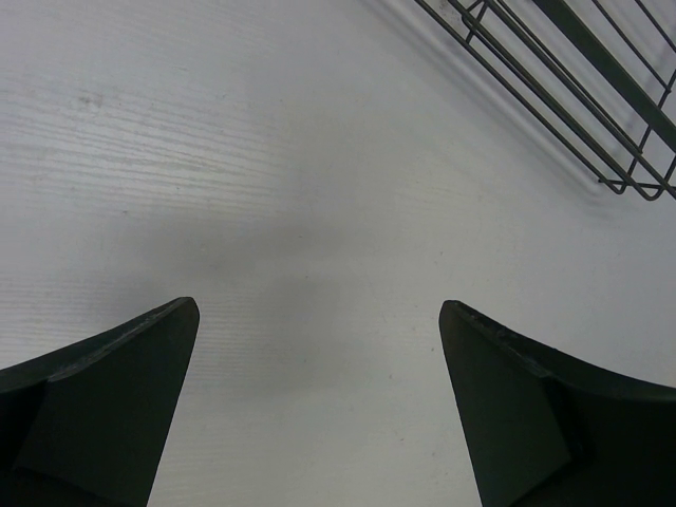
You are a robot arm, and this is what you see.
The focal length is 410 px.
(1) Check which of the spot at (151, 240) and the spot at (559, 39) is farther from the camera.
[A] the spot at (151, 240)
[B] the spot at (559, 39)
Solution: B
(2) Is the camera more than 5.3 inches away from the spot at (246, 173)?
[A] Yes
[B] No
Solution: A
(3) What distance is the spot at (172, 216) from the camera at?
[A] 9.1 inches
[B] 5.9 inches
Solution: A
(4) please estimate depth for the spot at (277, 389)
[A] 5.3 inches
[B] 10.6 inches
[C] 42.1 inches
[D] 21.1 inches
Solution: B
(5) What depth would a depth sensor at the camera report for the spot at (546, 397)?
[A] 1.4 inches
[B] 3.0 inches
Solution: B
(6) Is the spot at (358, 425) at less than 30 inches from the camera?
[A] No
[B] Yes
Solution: B
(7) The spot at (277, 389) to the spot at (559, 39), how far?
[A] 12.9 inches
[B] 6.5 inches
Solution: A
